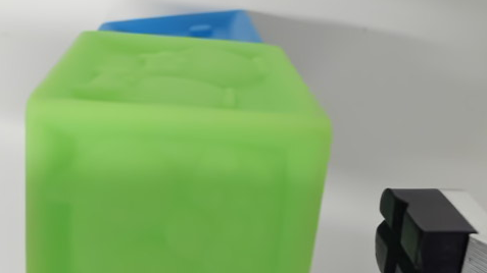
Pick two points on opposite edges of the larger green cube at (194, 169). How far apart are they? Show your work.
Actual span ≈ 5.3 cm
Opposite edges: (27, 169), (325, 169)
Apparent span = 325 − 27 = 298 px
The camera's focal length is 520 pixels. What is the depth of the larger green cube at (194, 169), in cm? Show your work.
Depth = focal length × actual span / apparent span = 520 × 5.3 / 298 = 9.2 cm
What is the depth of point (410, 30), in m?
0.189
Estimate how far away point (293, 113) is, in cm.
9.5
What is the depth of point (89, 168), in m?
0.092
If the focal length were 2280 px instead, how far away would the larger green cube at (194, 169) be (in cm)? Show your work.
Depth = focal length × actual span / apparent span = 2280 × 5.3 / 298 = 40.6 cm
